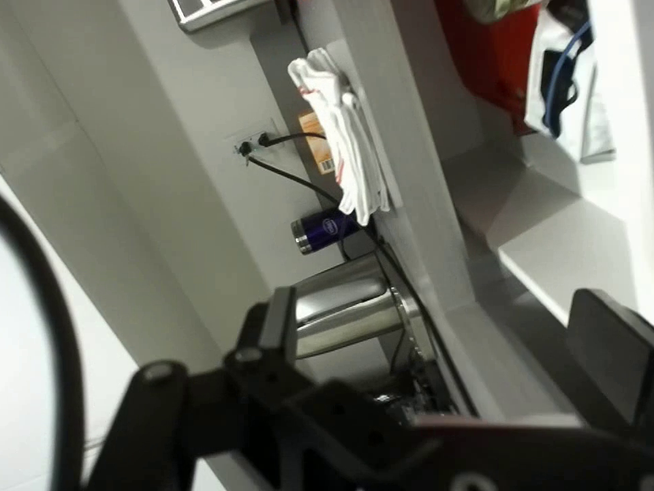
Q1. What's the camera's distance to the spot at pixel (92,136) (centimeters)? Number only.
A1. 99

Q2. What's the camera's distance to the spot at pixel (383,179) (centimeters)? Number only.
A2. 54

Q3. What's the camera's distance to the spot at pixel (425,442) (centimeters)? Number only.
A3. 8

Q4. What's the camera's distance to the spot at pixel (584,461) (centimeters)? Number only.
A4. 9

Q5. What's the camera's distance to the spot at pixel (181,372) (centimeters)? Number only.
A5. 11

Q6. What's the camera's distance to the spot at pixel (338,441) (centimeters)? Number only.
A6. 8

